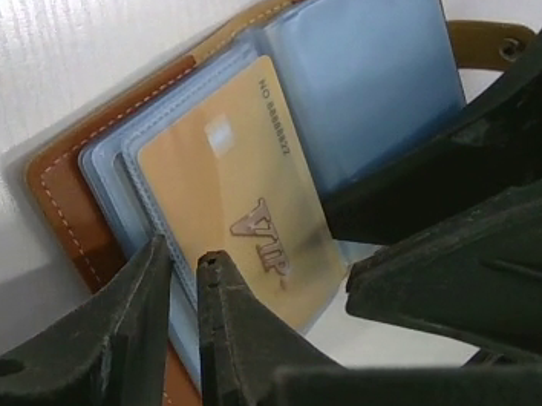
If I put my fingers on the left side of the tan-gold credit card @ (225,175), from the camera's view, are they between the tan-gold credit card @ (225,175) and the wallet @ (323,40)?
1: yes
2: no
2
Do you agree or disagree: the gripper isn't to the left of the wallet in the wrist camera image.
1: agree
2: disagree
2
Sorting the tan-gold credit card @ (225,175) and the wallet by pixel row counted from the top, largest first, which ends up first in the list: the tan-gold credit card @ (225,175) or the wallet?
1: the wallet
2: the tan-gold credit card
2
